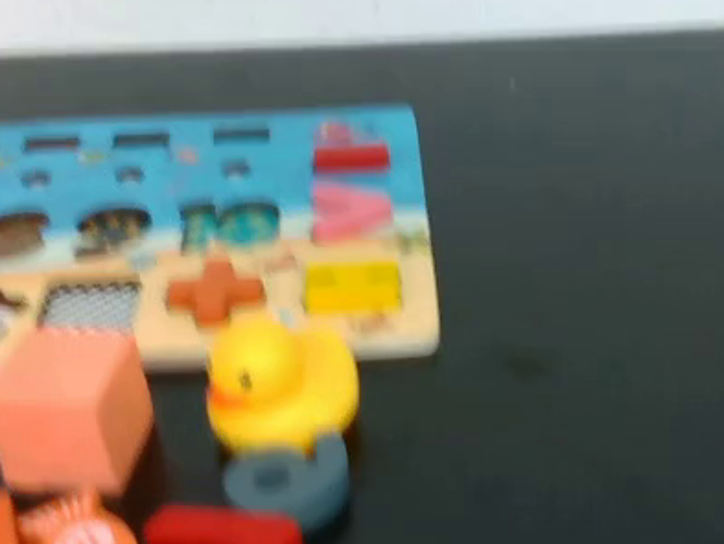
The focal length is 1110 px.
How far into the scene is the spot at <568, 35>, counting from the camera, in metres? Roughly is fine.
0.55
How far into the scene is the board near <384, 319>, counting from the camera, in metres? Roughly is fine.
0.35
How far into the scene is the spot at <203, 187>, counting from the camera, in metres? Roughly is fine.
0.42
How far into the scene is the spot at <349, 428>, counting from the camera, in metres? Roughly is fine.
0.32
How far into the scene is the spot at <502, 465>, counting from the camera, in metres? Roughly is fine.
0.30
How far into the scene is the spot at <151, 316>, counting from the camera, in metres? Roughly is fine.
0.35
